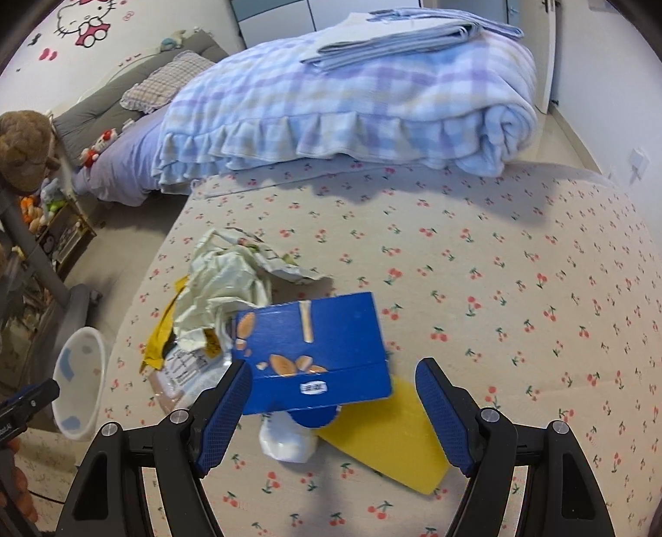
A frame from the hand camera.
**Question:** How much farther off is the point at (506, 142) than the point at (406, 368)? In cm, please. Tell me briefly.
**Answer:** Looks like 3 cm.

**Question:** Find the distance between the point at (141, 157) and the camera. In cm, please. Answer in a sentence.
**Answer:** That's 63 cm.

**Question:** Is the point at (211, 299) nearer to the camera than the point at (254, 91), or the other way round? Answer in a sentence.
**Answer:** It looks like the point at (211, 299) is nearer.

**Question:** depth of the point at (421, 249)
In cm, please. Tell me briefly.
**Answer:** Somewhere near 25 cm.

**Question:** Let me know the depth of the point at (467, 384). In cm, please. Tell me briefly.
**Answer:** Maybe 17 cm.

**Question:** How much is the distance from the point at (467, 384) to the point at (141, 157)? In cm, please. Answer in a sentence.
**Answer:** I get 94 cm.

